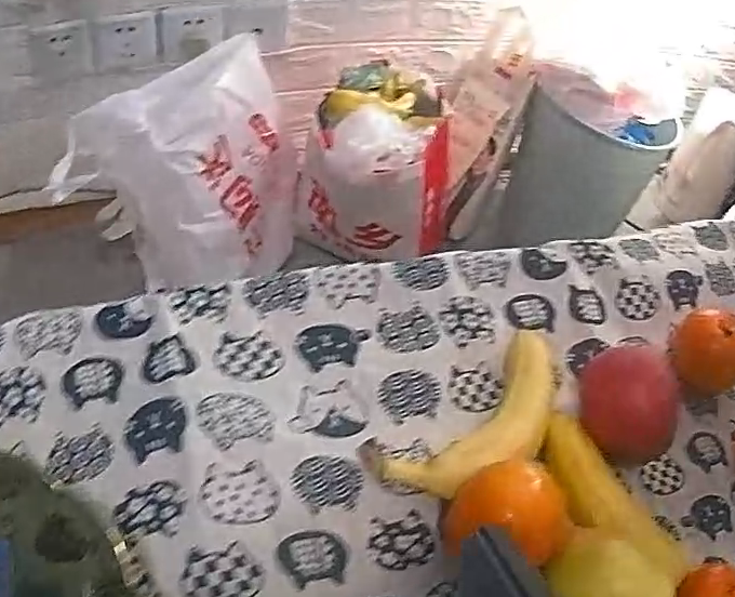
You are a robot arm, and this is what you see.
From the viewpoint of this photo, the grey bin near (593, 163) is 891 mm away.
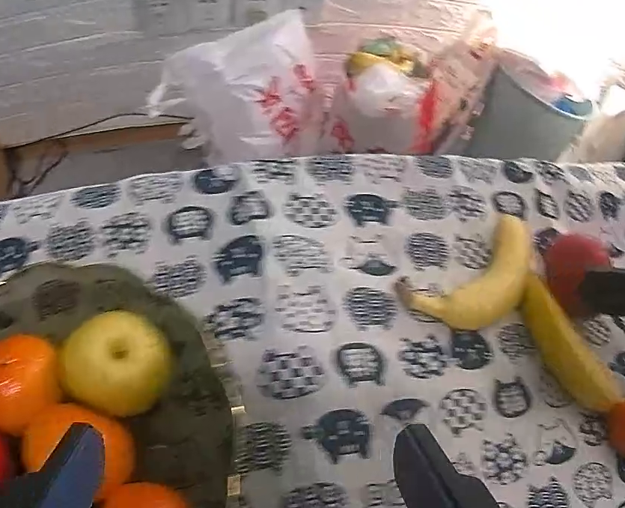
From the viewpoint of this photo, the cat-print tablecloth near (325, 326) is 309 mm away.
